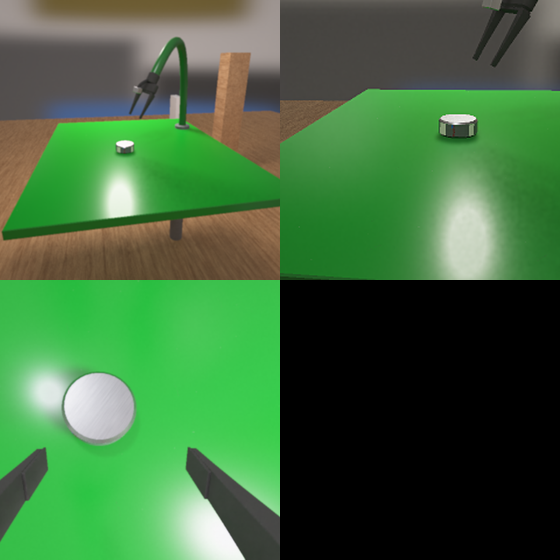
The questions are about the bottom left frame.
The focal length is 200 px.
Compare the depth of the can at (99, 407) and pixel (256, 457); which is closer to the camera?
The can at (99, 407)

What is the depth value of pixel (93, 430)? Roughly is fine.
22 cm

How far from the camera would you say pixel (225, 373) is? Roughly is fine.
31 cm

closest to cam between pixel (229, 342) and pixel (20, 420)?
Pixel (20, 420)

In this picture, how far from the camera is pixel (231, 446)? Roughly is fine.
29 cm

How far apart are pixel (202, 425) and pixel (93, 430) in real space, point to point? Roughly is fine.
15 cm

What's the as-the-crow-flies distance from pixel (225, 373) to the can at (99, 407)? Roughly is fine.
20 cm

